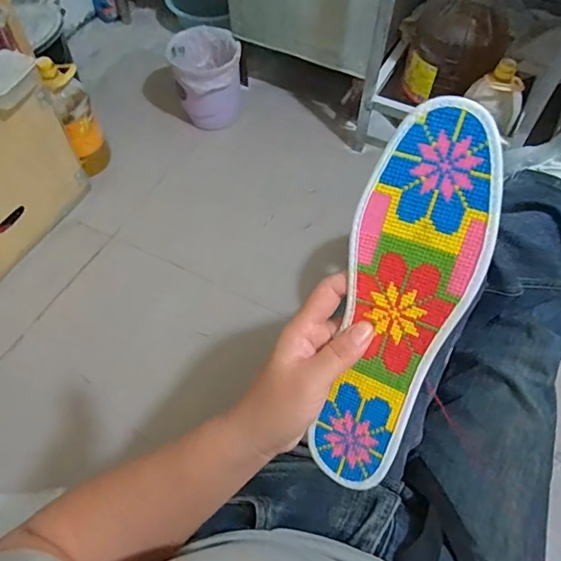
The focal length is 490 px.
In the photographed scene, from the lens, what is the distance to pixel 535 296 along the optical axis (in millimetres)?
643

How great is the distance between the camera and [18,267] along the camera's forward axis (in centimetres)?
130.1

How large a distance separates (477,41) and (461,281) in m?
1.23

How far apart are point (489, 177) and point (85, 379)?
109.3cm

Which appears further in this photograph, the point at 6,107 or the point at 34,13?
the point at 34,13

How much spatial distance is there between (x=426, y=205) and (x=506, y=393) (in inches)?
15.09

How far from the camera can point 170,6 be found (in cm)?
177.1

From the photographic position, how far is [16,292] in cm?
126.4

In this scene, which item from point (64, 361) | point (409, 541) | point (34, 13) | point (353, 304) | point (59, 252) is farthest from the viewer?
point (34, 13)

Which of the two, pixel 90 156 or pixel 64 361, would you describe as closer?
pixel 64 361

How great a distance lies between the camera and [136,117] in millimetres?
1583

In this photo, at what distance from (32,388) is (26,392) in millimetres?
16

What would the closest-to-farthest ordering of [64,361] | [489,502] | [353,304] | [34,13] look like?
[353,304] < [489,502] < [64,361] < [34,13]

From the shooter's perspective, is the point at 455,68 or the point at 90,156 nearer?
the point at 455,68

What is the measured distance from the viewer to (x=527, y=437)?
0.54 metres

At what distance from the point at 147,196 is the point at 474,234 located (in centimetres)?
122.0

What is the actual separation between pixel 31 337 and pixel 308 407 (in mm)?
1114

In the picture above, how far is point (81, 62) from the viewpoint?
1.72 meters

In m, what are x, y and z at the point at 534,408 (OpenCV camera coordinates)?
(0.296, 0.149, 0.568)

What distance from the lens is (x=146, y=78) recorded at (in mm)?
1747

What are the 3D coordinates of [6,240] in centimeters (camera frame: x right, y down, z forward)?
(-70.2, -10.3, 124.8)

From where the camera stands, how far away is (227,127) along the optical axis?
61.72 inches

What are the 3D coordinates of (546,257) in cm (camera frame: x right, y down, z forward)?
(33.8, -2.9, 61.8)
